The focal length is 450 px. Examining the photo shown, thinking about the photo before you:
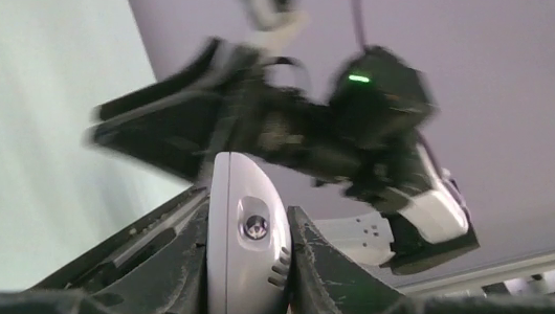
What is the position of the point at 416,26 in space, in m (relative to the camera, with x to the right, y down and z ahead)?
(0.240, -0.226, 0.790)

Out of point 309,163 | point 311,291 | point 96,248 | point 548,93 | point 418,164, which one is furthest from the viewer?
point 548,93

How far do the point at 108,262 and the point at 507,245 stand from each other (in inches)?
27.23

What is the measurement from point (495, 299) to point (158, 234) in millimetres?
650

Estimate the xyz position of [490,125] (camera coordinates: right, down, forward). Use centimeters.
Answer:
(37.2, -5.6, 80.1)

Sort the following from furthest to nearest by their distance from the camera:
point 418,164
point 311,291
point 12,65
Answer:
point 12,65 → point 418,164 → point 311,291

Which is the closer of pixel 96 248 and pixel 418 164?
pixel 418 164

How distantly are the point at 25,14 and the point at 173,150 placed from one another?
0.347 m

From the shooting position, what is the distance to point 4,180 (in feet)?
1.343

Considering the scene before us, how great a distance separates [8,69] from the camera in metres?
0.458

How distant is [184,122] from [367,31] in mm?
583

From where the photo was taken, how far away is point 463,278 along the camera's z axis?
2.829 feet

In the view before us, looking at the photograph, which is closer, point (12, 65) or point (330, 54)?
point (12, 65)

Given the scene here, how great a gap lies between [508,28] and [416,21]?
0.151 meters

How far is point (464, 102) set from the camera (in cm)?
80.1

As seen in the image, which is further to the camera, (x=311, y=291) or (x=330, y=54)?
(x=330, y=54)

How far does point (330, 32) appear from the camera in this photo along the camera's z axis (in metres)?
0.811

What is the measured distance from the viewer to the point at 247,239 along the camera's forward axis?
10.0cm

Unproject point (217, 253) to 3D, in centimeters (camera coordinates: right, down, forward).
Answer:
(-1.3, 2.1, 9.9)

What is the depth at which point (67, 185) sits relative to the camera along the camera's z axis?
1.626ft

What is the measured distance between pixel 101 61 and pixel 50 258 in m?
0.325

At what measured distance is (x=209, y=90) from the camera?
0.297 metres

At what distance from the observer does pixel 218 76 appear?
0.298 m
